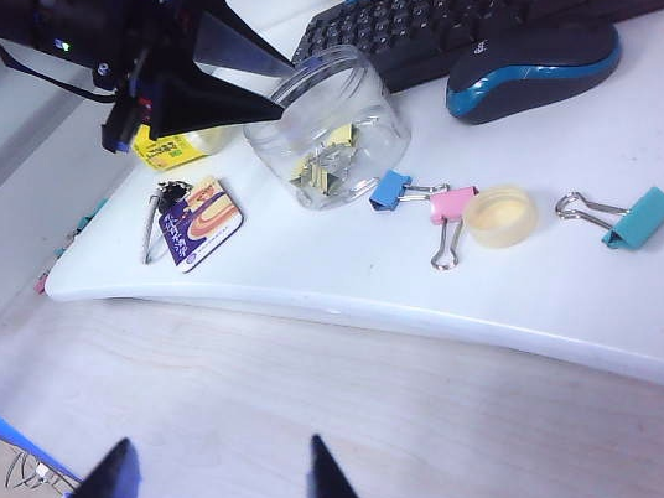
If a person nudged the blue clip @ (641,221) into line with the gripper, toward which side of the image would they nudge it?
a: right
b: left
b
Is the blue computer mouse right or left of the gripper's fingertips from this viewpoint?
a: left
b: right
b
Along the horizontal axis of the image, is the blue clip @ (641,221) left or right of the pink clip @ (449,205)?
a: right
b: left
a
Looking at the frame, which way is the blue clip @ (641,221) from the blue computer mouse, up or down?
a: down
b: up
a
